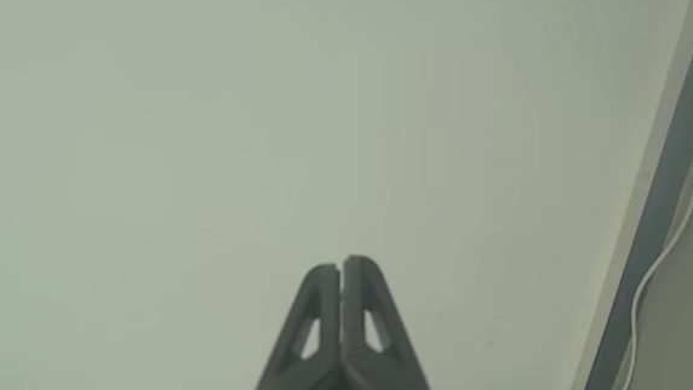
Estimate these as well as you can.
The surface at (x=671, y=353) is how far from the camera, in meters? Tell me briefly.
The camera sees the surface at (x=671, y=353) at a depth of 0.759 meters.
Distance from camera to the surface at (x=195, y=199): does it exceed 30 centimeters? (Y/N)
Y
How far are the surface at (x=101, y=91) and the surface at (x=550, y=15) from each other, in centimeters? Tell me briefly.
The straight-line distance between the surface at (x=101, y=91) and the surface at (x=550, y=15) is 47.0 centimeters.
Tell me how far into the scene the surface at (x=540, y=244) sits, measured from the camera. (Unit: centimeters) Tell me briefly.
The camera is separated from the surface at (x=540, y=244) by 77.0 centimeters.
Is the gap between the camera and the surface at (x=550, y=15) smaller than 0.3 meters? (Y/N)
N
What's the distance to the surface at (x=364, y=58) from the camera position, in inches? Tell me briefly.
Seen from the camera, the surface at (x=364, y=58) lies at a depth of 24.3 inches.
